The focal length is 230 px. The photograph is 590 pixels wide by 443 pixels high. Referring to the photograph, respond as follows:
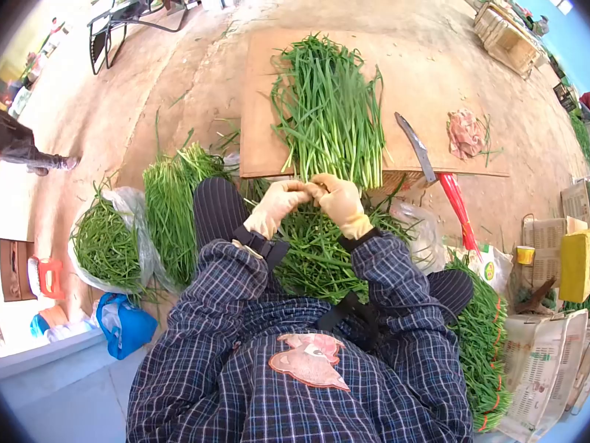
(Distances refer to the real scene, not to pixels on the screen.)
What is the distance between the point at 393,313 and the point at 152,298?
1.021 meters

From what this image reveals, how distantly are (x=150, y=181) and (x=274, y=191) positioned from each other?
0.666 metres

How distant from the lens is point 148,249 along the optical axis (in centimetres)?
81.9

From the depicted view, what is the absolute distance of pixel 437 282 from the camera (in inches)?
17.08

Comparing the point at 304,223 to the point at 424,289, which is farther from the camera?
the point at 304,223

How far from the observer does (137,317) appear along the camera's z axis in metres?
0.785

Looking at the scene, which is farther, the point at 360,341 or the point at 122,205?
the point at 122,205

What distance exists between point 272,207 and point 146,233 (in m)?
0.752

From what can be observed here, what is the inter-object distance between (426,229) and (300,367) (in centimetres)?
63.9

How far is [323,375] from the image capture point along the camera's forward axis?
0.191 meters

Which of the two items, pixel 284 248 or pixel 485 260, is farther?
pixel 485 260

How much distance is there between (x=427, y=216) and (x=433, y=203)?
37.5cm

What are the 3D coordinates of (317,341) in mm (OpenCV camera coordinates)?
(29, 157, 265)

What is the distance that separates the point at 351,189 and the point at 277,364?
0.979 feet

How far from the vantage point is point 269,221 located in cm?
39.3

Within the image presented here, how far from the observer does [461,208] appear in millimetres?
531

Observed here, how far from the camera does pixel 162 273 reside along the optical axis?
84.0 centimetres

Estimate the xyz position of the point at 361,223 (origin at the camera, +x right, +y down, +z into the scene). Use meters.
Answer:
(0.112, 0.003, 0.372)

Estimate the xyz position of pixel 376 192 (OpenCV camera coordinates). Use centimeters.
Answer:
(25.6, -9.3, 67.8)

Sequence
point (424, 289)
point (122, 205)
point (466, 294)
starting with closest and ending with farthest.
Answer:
1. point (424, 289)
2. point (466, 294)
3. point (122, 205)

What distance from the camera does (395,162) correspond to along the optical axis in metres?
0.529

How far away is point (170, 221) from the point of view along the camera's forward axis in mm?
791

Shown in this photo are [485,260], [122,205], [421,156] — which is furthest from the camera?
[485,260]
